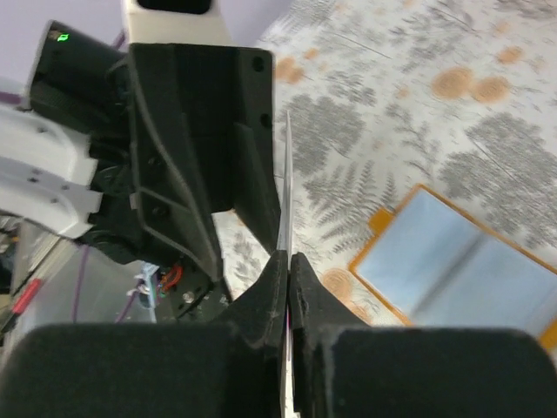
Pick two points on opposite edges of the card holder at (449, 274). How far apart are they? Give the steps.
Physical size ≈ 16.4 cm
Edges: (371, 226), (556, 344)
Apparent size = √((556 - 371)² + (344 - 226)²) = 219 px
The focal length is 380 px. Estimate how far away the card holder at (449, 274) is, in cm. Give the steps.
Depth = focal length · physical size / apparent size = 380 · 16.4 / 219 = 28.5 cm
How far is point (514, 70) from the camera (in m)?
0.342
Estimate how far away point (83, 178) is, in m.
0.325
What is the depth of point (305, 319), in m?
0.080
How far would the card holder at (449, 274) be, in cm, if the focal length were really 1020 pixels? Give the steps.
Depth = focal length · physical size / apparent size = 1020 · 16.4 / 219 = 76.4 cm
